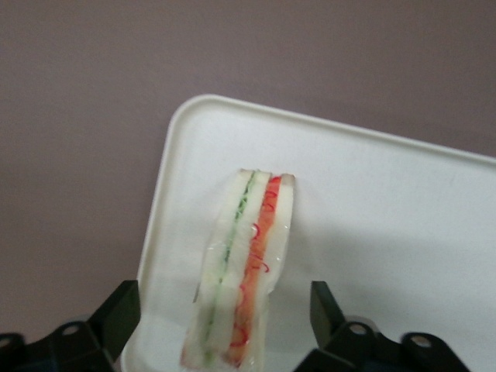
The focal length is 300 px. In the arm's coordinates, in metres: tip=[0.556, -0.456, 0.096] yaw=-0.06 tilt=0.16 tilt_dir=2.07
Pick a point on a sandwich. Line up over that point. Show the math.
Sandwich: at (244, 268)
Spot straight below the gripper: (231, 277)
Offset right in the image: about 0.007 m
Offset up in the image: about 0.003 m
Image right, in the arm's axes = (cos(yaw), sin(yaw)) = (cos(-0.06), sin(-0.06)) = (0.998, -0.060)
Image up, in the arm's axes = (-sin(yaw), cos(yaw)) = (0.060, 0.998)
Move = offset right * image right + offset up * image up = 0.007 * (0.998, -0.060) + 0.003 * (0.060, 0.998) = (0.007, 0.003) m
Target = tip + move = (0.556, -0.456) + (0.007, 0.003) = (0.563, -0.453) m
Length of the move = sqrt(0.007^2 + 0.003^2) = 0.008 m
Lined up before moving (within 0.02 m)? 0.008 < 0.02, so yes
